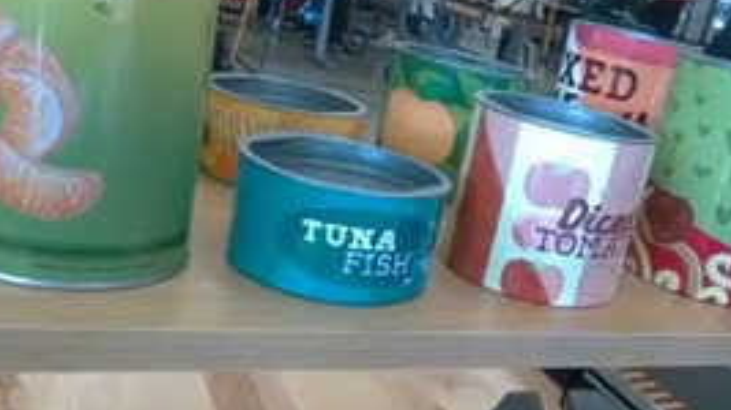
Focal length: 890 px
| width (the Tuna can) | 6.6 cm |
